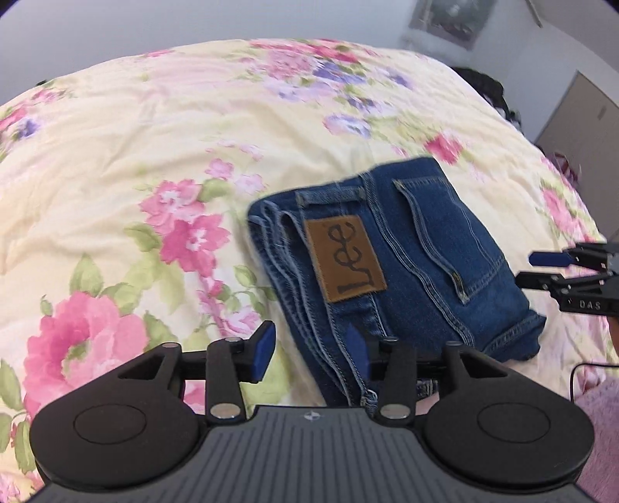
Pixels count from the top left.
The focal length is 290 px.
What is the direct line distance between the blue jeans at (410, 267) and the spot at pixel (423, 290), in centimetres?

~2.4 centimetres

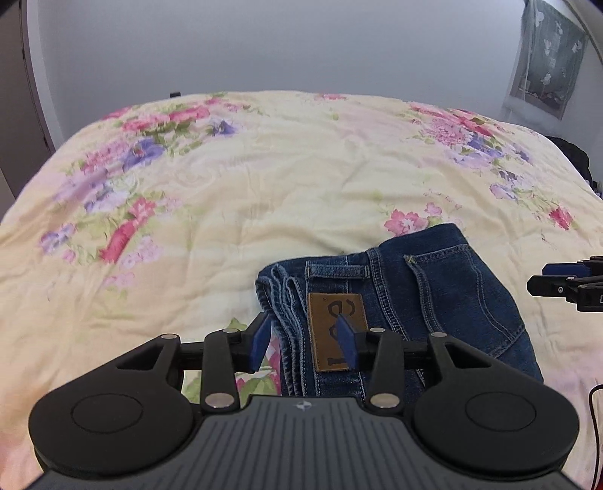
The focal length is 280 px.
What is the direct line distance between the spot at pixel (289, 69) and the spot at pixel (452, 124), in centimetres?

~129.8 centimetres

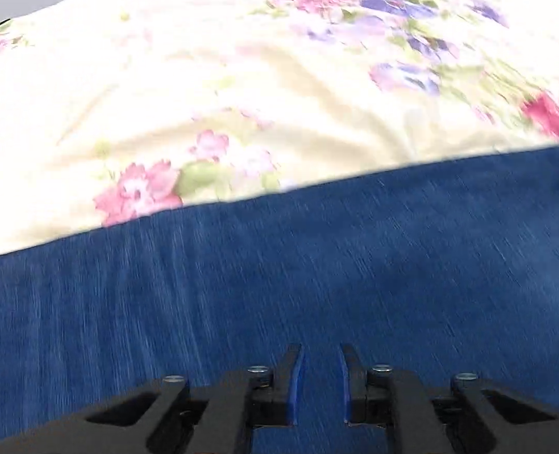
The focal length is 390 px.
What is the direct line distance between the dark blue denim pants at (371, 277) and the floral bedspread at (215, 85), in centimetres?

~24.0 centimetres

